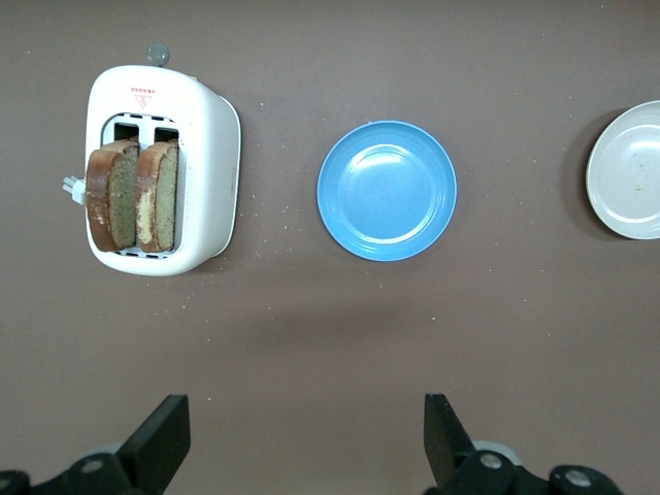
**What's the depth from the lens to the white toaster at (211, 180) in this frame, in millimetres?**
441mm.

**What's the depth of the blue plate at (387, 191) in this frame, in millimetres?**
584mm.

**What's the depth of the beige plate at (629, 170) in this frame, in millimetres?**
587mm.

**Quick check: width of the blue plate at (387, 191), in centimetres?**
20.0cm.

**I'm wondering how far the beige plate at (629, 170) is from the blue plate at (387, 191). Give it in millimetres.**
362mm.

